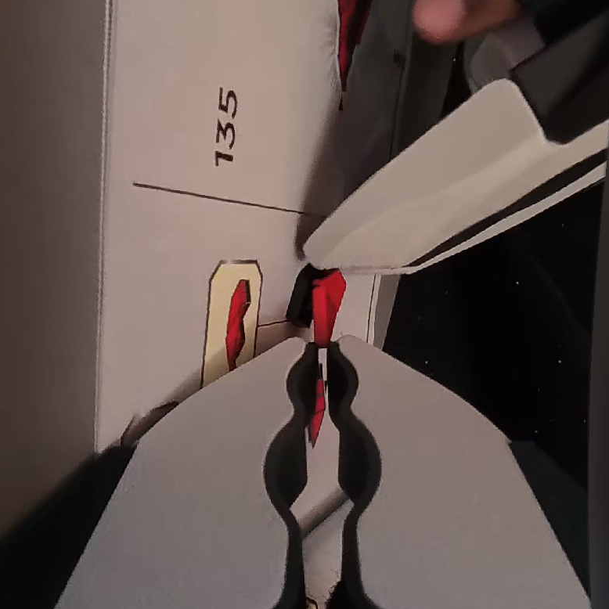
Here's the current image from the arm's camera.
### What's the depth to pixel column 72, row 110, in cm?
8.5

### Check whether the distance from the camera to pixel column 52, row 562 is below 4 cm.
no

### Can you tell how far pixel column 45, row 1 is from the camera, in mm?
80

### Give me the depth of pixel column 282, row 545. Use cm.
7.6

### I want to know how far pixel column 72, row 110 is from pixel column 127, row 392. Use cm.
4.1

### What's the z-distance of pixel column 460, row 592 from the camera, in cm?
6.8

